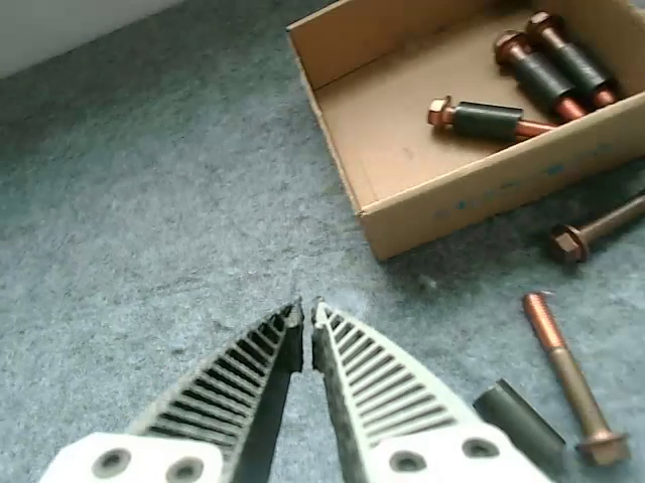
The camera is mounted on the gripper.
deeper of the cardboard box @ <423, 215> and point <530, 88>: Point <530, 88>
estimated depth of point <306, 199>: 0.280 m
measured depth of point <94, 406>: 0.263 m
